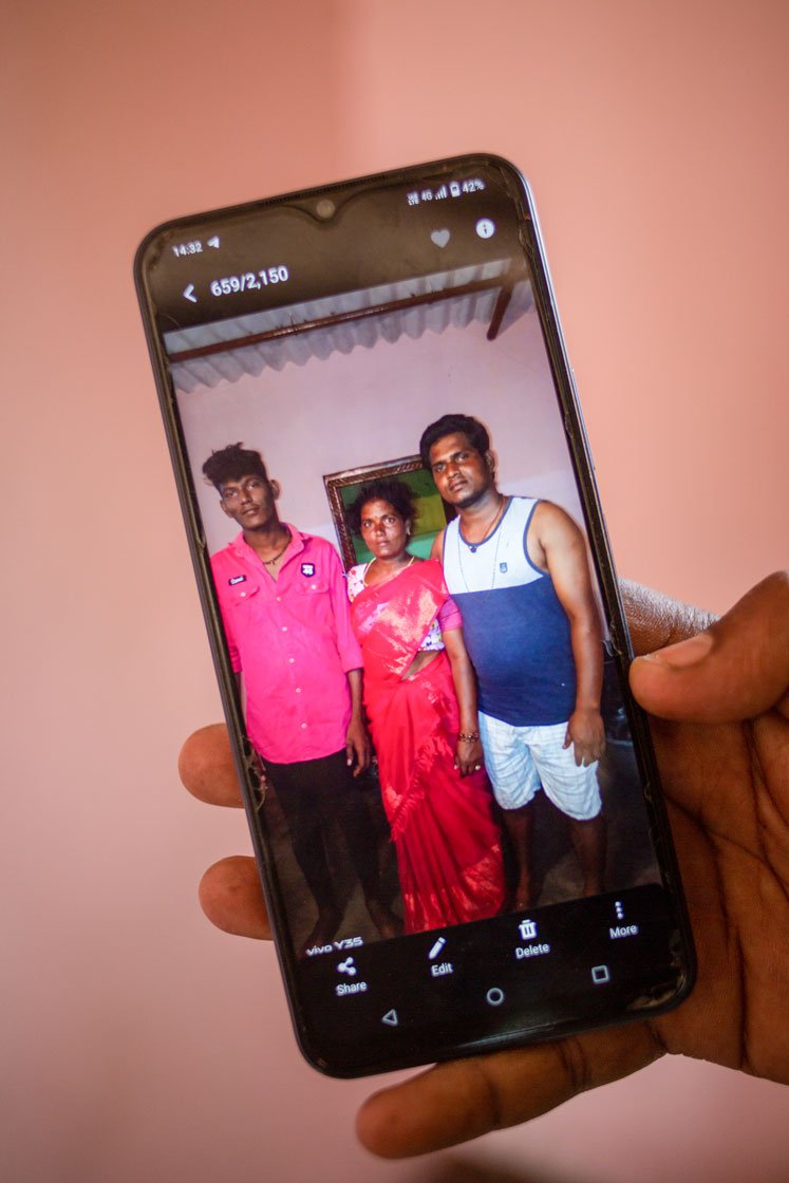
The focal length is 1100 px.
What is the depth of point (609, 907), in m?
0.201
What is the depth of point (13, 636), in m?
0.265
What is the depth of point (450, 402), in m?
0.203
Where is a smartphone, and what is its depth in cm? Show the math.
Position in the image: (412, 617)
Opposite edges: (319, 190), (504, 1043)
Apparent size = √((504 - 319)² + (1043 - 190)²) = 873 px
Real size ≈ 16.2 cm
Depth = focal length × real size / apparent size = 1100 × 16.2 / 873 = 20.4 cm
